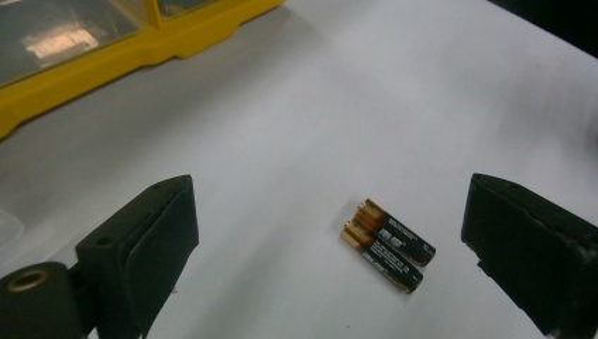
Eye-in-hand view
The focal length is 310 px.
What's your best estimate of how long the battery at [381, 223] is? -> approx. 4.9 centimetres
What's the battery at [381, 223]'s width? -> approx. 1.4 centimetres
